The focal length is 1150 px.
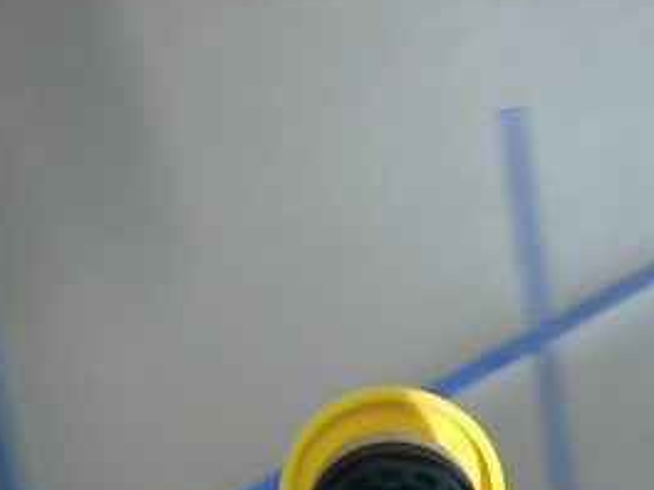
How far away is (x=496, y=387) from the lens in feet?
1.80

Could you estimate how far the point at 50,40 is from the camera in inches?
14.75

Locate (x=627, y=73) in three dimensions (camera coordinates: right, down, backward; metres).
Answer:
(0.154, -0.089, -0.586)

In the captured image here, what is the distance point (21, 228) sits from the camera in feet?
1.23

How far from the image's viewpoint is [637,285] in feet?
2.02

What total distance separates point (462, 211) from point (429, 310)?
0.05 metres

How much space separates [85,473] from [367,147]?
0.576ft

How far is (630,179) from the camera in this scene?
607 millimetres

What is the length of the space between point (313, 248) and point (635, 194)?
22.4cm

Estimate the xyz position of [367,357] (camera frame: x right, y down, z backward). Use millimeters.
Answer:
(17, 48, -492)

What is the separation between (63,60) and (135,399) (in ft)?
0.41

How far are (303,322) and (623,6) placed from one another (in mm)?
245

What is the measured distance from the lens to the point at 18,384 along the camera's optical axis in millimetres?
380

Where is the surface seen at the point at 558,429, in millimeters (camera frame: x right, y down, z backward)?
(118, 93, -592)

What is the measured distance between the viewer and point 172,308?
421mm

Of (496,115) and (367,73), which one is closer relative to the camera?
(367,73)

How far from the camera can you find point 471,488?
198 millimetres

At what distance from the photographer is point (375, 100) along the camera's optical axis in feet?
1.58

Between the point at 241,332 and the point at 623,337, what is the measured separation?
0.26 m
